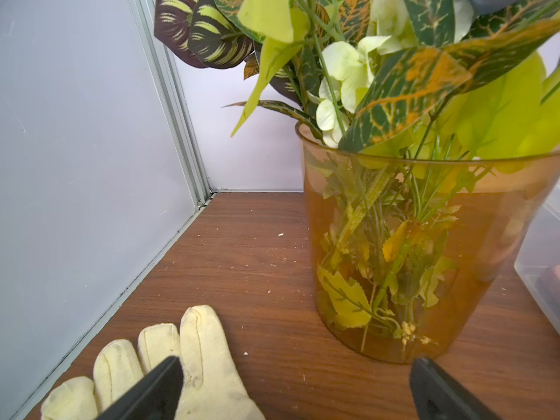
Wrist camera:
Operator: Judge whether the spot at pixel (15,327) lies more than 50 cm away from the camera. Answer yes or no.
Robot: No.
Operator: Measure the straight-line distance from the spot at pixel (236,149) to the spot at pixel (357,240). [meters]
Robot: 0.394 m.
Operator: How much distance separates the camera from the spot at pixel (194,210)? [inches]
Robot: 20.2 in.
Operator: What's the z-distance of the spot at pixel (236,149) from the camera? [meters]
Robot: 0.493 m.
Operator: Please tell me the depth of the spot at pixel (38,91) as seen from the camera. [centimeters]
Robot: 27.7 cm.
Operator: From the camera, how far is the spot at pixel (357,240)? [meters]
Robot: 0.148 m.
